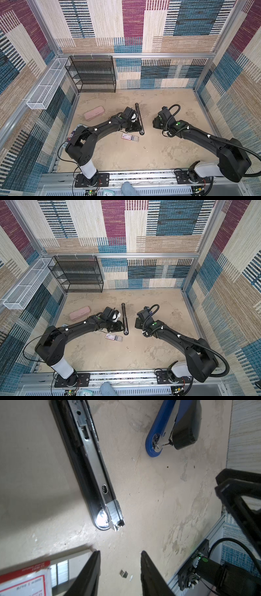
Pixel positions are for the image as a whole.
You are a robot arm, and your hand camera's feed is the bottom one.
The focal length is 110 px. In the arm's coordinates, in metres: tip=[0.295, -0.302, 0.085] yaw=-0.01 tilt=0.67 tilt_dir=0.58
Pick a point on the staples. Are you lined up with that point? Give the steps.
Staples: pixel (61, 571)
Where the gripper would land if lowered vertically: (90, 529)
Gap right in the picture ≈ -0.038 m
Gap up in the picture ≈ -0.039 m
Picture right, in the arm's axes = (cos(yaw), sin(yaw)) = (cos(-0.01), sin(-0.01)) = (1.000, -0.010)
Picture up, in the arm's axes = (-sin(yaw), cos(yaw)) = (0.010, 1.000)
Move = gap right × picture right + gap up × picture up = -0.038 × (1.000, -0.010) + (-0.039) × (0.010, 1.000) = (-0.038, -0.039) m
Target = tip + move = (0.295, -0.302) + (-0.038, -0.039) = (0.257, -0.341) m
Distance to move = √((-0.038)² + (-0.039)²) = 0.054 m
Lined up (within 0.02 m)? 0.054 ≥ 0.02, so no
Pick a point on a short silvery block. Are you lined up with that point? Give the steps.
Short silvery block: pixel (122, 574)
Where the gripper would land if lowered vertically: (90, 529)
Gap right in the picture ≈ 0.057 m
Gap up in the picture ≈ -0.093 m
Picture right, in the arm's axes = (cos(yaw), sin(yaw)) = (cos(-0.01), sin(-0.01)) = (1.000, -0.010)
Picture up, in the arm's axes = (-sin(yaw), cos(yaw)) = (0.010, 1.000)
Move = gap right × picture right + gap up × picture up = 0.057 × (1.000, -0.010) + (-0.093) × (0.010, 1.000) = (0.056, -0.094) m
Target = tip + move = (0.295, -0.302) + (0.056, -0.094) = (0.351, -0.396) m
Distance to move = √(0.056² + (-0.094)²) = 0.109 m
Lined up (within 0.02 m)? 0.109 ≥ 0.02, so no
